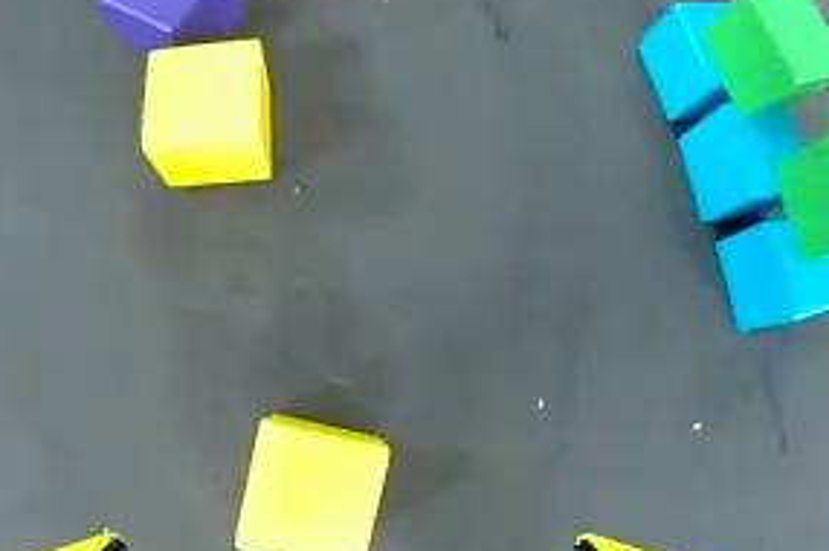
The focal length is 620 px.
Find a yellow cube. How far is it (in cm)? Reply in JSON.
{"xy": [311, 491], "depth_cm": 13.0}
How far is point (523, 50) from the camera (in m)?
0.178
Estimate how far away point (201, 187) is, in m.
0.167
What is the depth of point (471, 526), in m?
0.161
